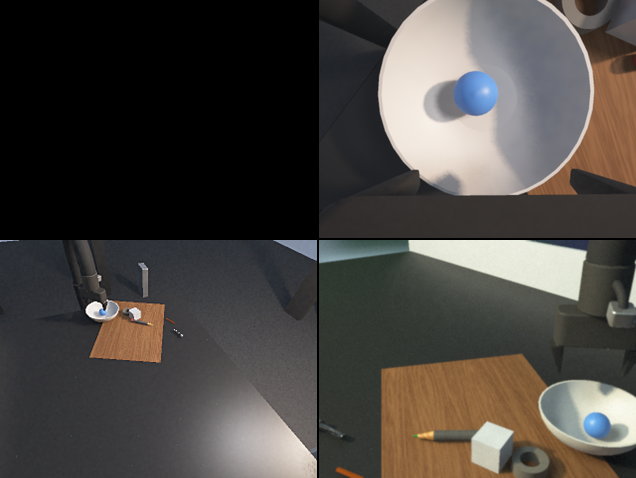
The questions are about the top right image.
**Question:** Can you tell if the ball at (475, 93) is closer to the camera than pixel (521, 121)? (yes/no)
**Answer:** Yes.

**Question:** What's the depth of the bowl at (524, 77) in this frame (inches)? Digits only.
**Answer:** 8.0

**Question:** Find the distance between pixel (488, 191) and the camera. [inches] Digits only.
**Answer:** 7.0

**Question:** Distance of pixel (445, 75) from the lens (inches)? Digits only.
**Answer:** 8.0

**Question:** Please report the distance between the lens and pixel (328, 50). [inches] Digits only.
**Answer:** 41.6

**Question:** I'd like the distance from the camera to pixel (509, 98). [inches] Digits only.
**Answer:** 8.2

